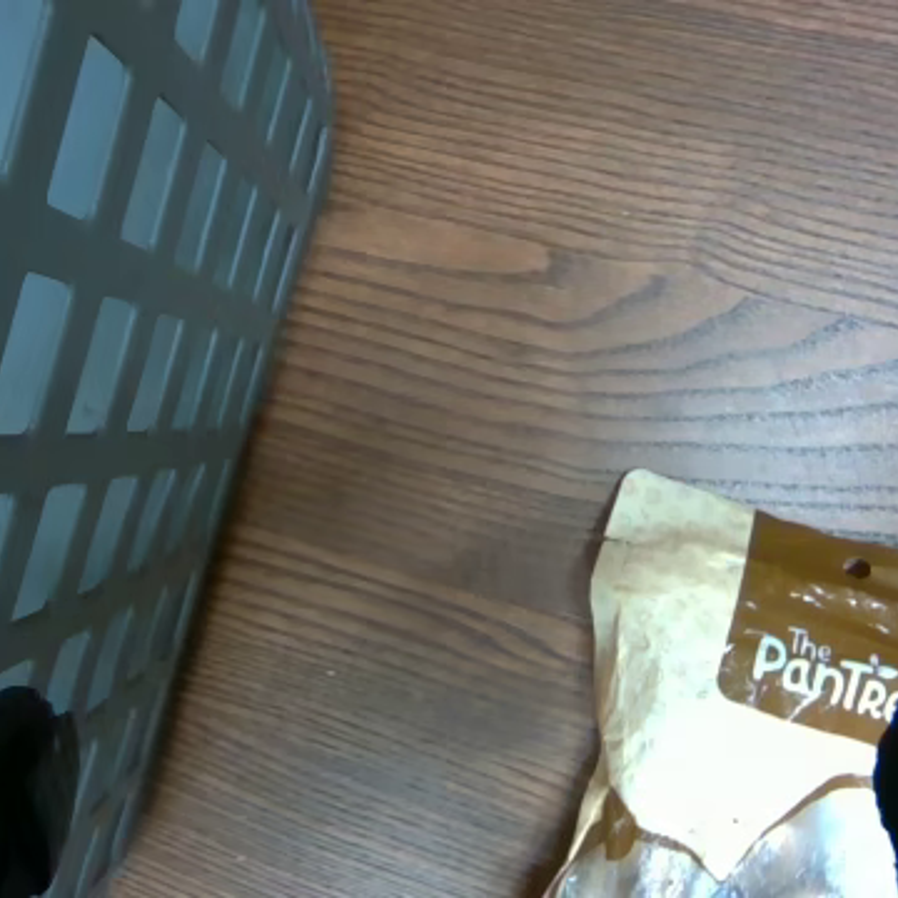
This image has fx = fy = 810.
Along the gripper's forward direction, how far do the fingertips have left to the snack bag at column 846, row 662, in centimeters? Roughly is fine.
11 cm
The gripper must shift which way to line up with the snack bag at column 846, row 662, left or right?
right
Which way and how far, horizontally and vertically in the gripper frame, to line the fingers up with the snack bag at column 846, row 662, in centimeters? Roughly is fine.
12 cm to the right, then 9 cm down
